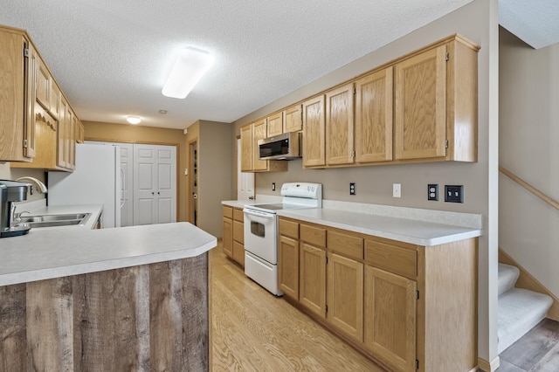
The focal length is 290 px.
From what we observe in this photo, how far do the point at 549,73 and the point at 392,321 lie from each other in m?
2.52

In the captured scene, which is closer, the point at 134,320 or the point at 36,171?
the point at 134,320

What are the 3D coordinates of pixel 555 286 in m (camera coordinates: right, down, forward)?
(2.34, 0.86, 2.43)

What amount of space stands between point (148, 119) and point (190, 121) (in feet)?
2.55

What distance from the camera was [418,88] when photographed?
195 cm

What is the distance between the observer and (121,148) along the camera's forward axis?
5766 mm

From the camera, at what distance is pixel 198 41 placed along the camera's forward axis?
7.95 ft

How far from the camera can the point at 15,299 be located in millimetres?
990

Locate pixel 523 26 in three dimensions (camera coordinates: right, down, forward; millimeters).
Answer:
(1860, -1215, 2174)

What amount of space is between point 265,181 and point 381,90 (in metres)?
2.65

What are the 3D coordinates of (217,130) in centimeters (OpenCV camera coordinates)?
(-122, -110, 567)

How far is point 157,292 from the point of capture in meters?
1.19

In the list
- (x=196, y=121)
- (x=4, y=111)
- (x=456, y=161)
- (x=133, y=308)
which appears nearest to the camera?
(x=133, y=308)

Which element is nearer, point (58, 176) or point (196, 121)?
point (58, 176)

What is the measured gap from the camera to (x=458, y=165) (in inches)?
77.9

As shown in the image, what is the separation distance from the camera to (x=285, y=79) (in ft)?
11.1

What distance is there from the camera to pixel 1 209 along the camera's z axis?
1.41 meters

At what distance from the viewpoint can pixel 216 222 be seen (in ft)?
18.5

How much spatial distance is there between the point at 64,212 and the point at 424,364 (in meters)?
3.38

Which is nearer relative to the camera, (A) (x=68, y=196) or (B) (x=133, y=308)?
(B) (x=133, y=308)

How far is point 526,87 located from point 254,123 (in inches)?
121

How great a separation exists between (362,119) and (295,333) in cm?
185

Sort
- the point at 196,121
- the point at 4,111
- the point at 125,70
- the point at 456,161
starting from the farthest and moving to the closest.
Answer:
the point at 196,121, the point at 125,70, the point at 456,161, the point at 4,111
